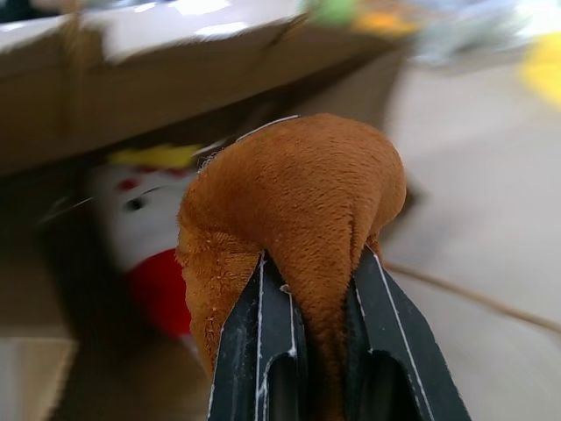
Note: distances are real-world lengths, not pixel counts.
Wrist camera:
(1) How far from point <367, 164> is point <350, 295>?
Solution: About 1.3 inches.
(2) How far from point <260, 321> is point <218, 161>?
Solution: About 2.1 inches.
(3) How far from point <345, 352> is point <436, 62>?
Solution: About 16.6 inches.
